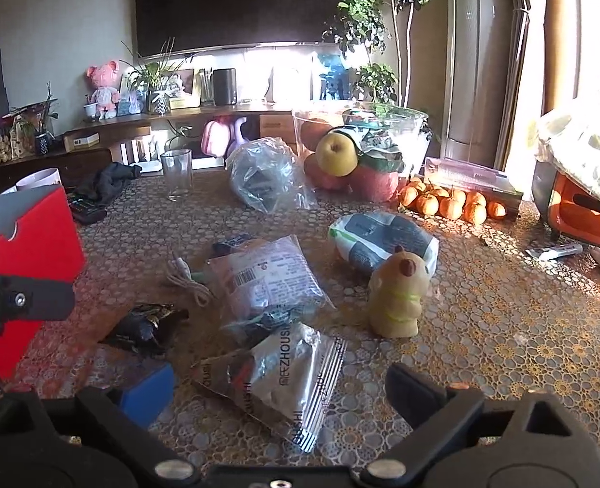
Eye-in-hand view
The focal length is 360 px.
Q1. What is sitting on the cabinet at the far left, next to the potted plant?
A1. It is a pink toy bear.

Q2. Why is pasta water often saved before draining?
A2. Its starch helps thicken and bind sauces.

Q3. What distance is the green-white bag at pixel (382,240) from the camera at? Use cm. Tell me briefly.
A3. Estimated at 38.2 cm.

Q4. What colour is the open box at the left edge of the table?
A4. The box is red.

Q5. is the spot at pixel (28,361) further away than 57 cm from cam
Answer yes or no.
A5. No.

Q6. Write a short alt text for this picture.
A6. A sunlit table with a patterned cover holds packets, plastic bags, fruit and a small animal figurine, seen from a robot gripper.

